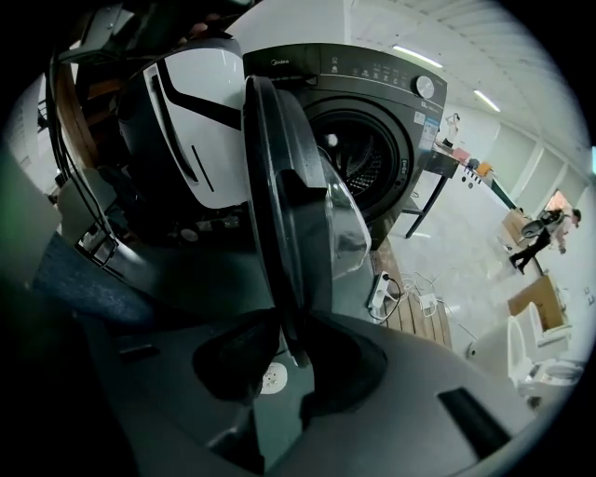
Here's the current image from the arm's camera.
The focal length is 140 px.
Input: Which is the more distant of the spot at pixel (x=418, y=229) and the spot at pixel (x=396, y=173)?
Output: the spot at pixel (x=418, y=229)
Input: In this picture, how far from the camera is the spot at pixel (x=417, y=197)? Answer in inches.
Output: 66.6in
Input: Depth difference? the spot at pixel (x=365, y=305) vs. the spot at pixel (x=372, y=130). Answer in inches.
Output: 10.9in
